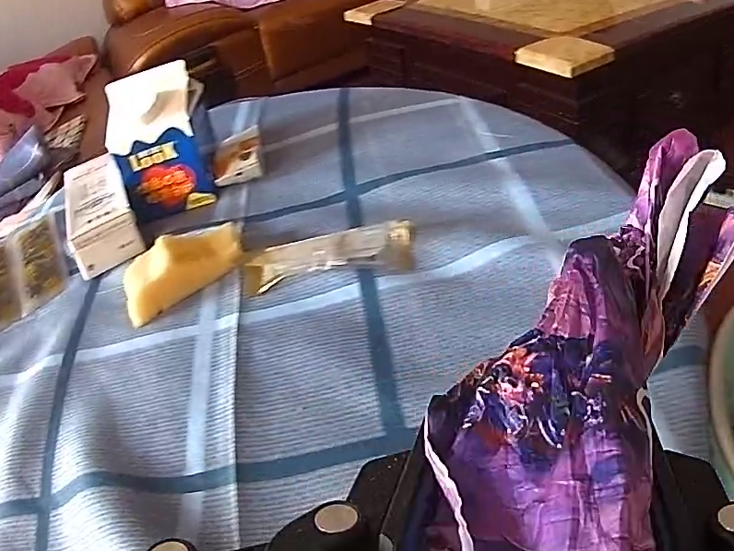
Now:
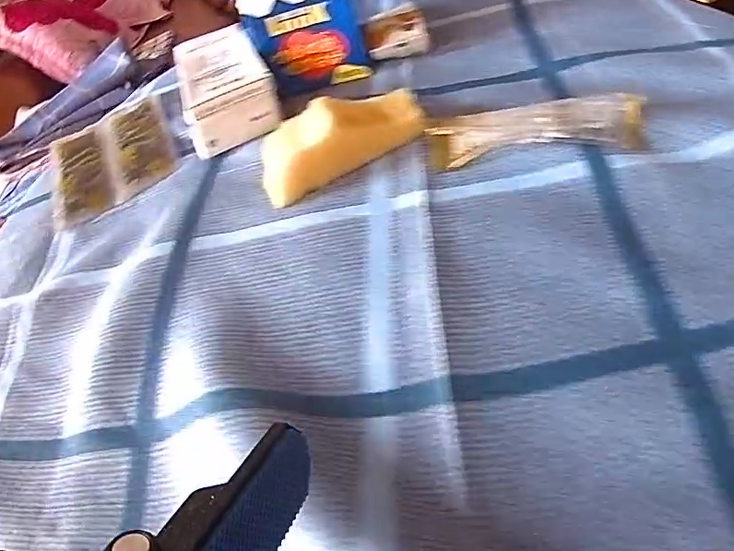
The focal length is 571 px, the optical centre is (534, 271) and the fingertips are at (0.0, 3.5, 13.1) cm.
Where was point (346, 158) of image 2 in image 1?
[184, 286]
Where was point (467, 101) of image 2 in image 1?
[282, 229]
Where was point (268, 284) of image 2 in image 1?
[126, 391]
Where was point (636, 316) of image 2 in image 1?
[373, 417]
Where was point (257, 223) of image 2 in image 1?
[121, 340]
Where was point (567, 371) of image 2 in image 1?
[317, 460]
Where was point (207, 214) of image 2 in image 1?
[87, 331]
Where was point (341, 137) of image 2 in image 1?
[177, 271]
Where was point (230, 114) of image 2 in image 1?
[102, 244]
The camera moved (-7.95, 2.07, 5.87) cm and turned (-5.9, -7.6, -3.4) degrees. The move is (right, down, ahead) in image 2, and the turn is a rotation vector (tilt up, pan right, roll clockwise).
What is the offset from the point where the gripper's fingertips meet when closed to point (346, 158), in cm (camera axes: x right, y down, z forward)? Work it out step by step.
Match in image 1: (184, 286)
Lens distortion: too large to triangulate
Estimated depth ≈ 26.5 cm
Right of the camera ≈ -9.2 cm
Down from the camera ≈ -5.5 cm
Offset = (right, down, depth) - fingertips = (-9.2, -5.5, 26.5) - (0.0, 3.5, 13.1) = (-9.2, -9.0, 13.4) cm
Is that point where the fingertips would close? no
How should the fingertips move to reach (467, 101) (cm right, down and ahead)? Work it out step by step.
Match in image 1: (282, 229)
Lens distortion: too large to triangulate
Estimated depth ≈ 31.2 cm
Right of the camera ≈ -3.8 cm
Down from the camera ≈ -9.6 cm
Offset = (right, down, depth) - fingertips = (-3.8, -9.6, 31.2) - (0.0, 3.5, 13.1) = (-3.8, -13.1, 18.1) cm
Is that point where the fingertips would close? no
